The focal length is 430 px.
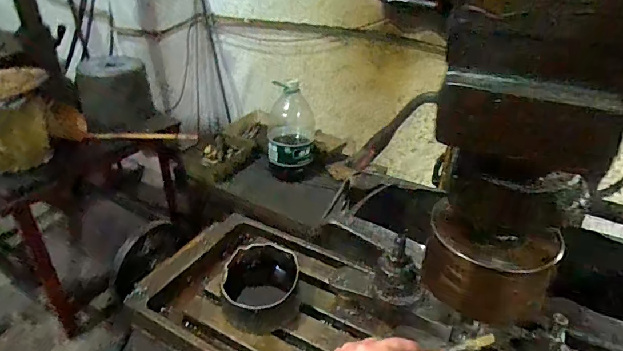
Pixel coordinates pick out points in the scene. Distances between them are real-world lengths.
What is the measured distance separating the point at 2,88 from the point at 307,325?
3.641 feet

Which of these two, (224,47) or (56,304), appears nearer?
(56,304)

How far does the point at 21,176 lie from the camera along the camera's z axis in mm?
1377

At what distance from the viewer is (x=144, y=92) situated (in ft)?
5.57

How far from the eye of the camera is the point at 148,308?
60.5 centimetres

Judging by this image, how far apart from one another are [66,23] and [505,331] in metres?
1.91

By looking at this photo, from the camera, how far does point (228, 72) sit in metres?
2.18

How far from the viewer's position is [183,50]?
2.11 metres

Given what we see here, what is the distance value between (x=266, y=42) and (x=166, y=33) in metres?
0.48

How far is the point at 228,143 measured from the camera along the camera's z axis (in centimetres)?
176.9

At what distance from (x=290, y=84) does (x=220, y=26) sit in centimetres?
70.5

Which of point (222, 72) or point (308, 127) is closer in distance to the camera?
point (308, 127)

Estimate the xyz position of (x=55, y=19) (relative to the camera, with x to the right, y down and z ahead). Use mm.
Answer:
(-1005, -611, 1684)

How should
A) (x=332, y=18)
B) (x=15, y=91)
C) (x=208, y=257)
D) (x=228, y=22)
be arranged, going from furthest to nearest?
(x=228, y=22) > (x=332, y=18) > (x=15, y=91) > (x=208, y=257)

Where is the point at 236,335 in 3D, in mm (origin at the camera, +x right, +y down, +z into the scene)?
(-96, 206, 552)

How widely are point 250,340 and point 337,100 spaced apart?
4.824ft

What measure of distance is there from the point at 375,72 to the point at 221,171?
0.74m

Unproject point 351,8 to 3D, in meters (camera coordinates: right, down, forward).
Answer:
(0.158, -0.657, 1.688)

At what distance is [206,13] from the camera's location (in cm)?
203.4

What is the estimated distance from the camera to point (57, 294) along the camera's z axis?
165.8 cm

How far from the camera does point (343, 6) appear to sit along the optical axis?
1.71 m

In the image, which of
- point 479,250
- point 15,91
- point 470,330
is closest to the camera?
point 479,250
